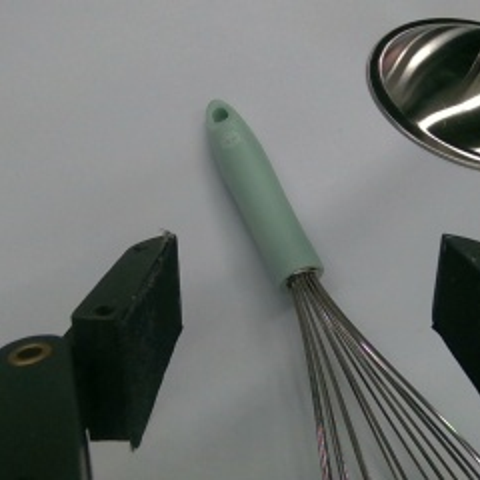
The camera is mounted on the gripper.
How wide do my fingers need to spread to hold the mint-green handle?
=> 2.1cm
Work out how far the mint-green handle is from the camera's viewpoint.
=> 21.2cm
